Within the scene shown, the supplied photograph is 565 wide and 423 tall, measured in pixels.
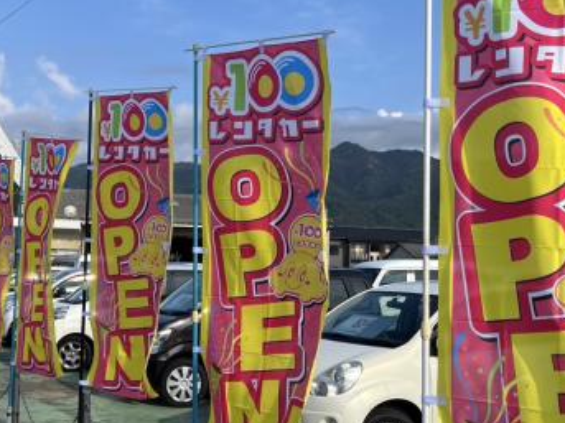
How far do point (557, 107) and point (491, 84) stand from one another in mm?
290

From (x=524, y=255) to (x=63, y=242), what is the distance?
35591mm

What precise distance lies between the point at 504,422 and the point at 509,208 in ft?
2.74

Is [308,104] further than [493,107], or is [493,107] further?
[308,104]

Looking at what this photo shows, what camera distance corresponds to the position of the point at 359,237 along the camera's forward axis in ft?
130

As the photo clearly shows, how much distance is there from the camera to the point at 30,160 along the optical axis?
25.6 ft

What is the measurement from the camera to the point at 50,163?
774 cm

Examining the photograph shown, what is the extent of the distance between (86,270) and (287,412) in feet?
7.86

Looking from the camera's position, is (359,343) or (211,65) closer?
(211,65)

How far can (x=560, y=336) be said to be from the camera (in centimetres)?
314

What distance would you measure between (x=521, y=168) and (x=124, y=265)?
3.39 meters

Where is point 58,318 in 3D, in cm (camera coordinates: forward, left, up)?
(1291, 353, -169)

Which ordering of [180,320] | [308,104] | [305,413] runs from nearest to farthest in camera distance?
[308,104] → [305,413] → [180,320]

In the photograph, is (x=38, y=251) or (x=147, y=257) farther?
(x=38, y=251)

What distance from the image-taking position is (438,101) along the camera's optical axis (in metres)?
3.55

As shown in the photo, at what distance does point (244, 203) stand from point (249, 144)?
1.10 ft

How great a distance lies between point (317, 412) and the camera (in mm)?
6946

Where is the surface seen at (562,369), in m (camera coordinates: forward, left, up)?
(3.14, -1.03, -0.59)

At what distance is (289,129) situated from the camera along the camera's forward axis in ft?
14.9

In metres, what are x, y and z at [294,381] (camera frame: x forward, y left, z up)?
(4.51, -0.06, -0.92)

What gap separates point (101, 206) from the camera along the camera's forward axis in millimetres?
6064

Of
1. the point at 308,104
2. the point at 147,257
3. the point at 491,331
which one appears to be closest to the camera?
the point at 491,331

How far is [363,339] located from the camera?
25.4 feet
